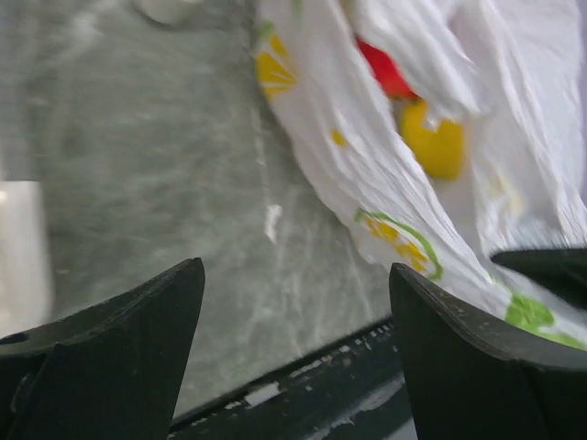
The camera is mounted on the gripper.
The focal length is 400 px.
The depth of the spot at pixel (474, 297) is 231 millimeters.
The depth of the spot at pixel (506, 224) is 255 millimeters.
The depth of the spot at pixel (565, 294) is 256 millimeters.
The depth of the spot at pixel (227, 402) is 302 millimeters.
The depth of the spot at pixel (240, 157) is 309 millimeters.
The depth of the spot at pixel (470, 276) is 227 millimeters.
